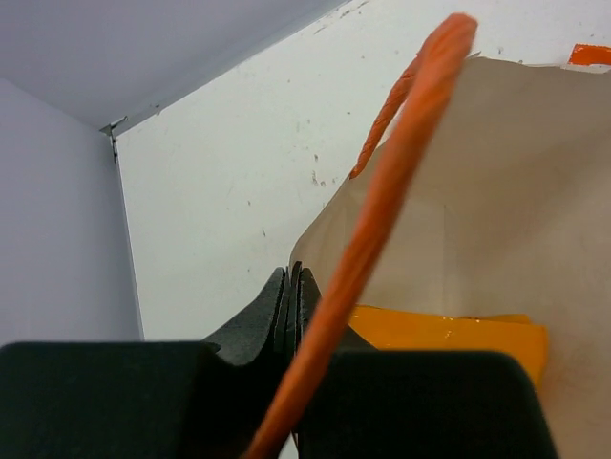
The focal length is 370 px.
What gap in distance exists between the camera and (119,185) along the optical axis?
60.4 centimetres

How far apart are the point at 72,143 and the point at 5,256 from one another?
0.239 meters

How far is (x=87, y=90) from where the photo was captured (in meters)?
0.578

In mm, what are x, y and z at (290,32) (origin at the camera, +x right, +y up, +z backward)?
(-31, 295, -547)

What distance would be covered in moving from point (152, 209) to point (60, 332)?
0.661 ft

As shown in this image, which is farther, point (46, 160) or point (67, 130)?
point (67, 130)

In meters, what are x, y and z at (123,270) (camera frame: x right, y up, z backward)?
(-0.286, -0.057, -0.562)

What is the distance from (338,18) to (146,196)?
38.4 cm

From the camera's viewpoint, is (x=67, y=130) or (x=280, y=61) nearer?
(x=280, y=61)

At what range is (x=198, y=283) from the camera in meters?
0.498

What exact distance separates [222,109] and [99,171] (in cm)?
24.5

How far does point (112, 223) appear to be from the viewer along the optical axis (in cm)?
59.1

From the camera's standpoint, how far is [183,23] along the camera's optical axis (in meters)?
0.525

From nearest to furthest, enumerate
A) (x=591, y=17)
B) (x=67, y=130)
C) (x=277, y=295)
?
(x=277, y=295)
(x=591, y=17)
(x=67, y=130)

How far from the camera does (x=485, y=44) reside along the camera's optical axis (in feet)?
1.426

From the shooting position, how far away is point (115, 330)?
52.6 cm

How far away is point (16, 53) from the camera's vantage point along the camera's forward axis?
1.623 ft
